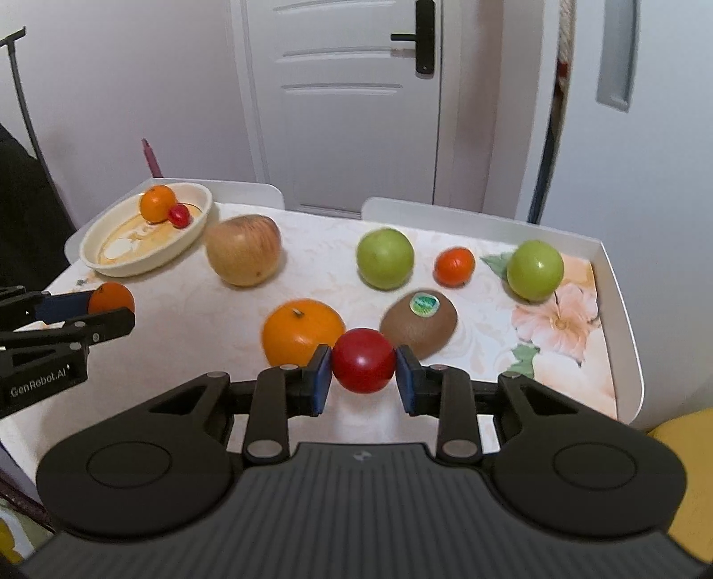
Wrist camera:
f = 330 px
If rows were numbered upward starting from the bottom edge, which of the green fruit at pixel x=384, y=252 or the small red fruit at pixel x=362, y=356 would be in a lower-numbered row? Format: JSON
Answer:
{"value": "the small red fruit"}
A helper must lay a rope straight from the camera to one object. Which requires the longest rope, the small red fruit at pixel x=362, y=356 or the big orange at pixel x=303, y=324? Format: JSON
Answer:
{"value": "the big orange"}
